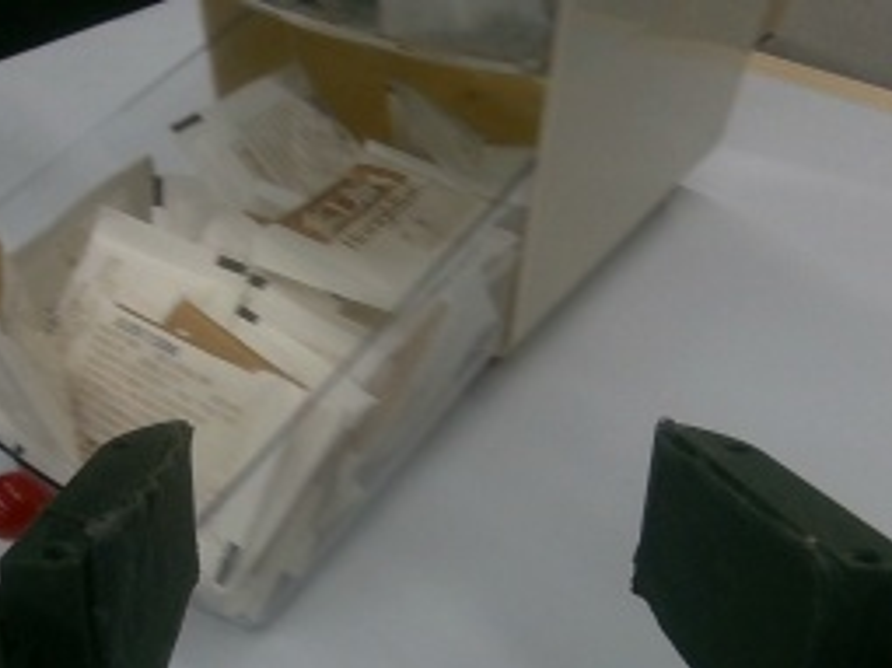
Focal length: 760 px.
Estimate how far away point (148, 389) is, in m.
0.178
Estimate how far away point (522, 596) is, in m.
0.198
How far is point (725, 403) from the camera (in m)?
0.238
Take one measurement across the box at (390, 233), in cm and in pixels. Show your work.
True size ≈ 13.6 cm
Edge pixels: (199, 55), (514, 348)
Size in the image = √((514 − 199)² + (348 − 55)²) = 430 px
